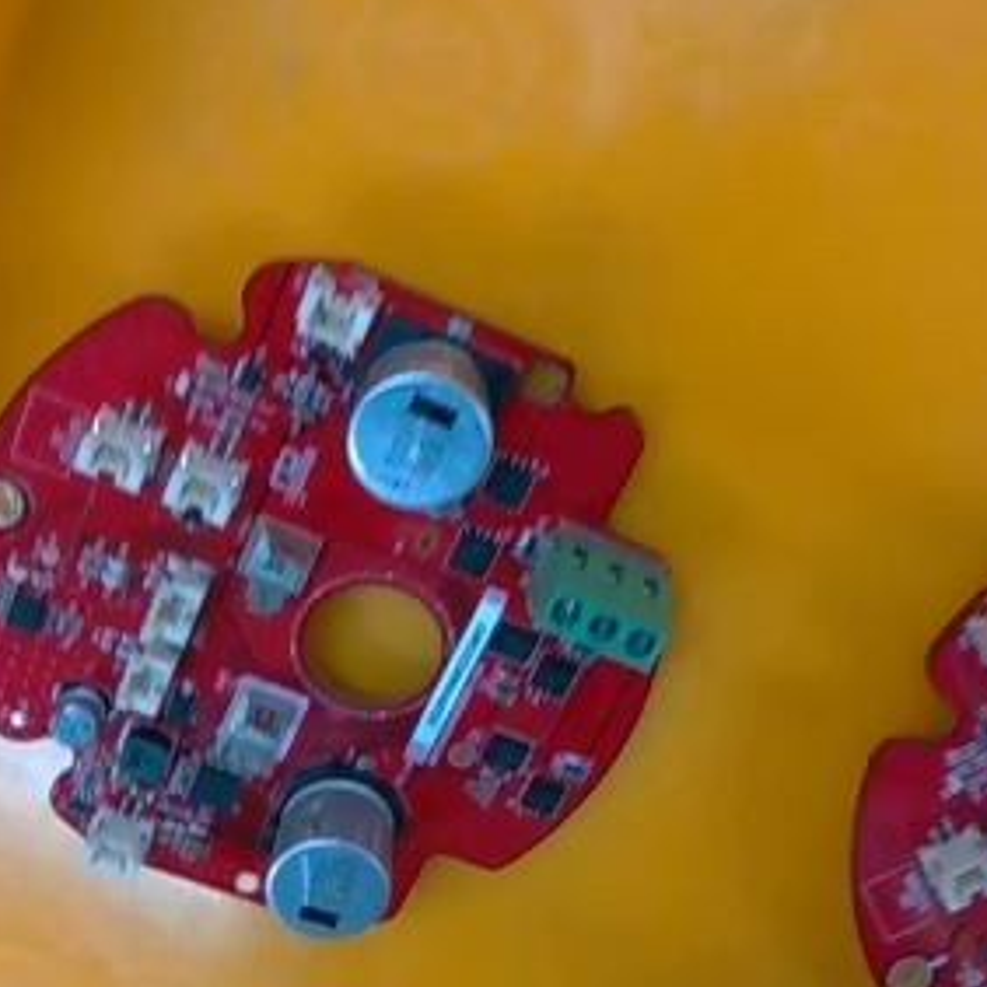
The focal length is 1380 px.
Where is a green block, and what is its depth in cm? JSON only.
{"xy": [579, 586], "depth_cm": 16.8}
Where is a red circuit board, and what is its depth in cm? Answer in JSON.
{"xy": [43, 579], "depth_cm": 17.5}
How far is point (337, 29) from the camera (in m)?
0.163
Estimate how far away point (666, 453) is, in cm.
17.7
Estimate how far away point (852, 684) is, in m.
0.186
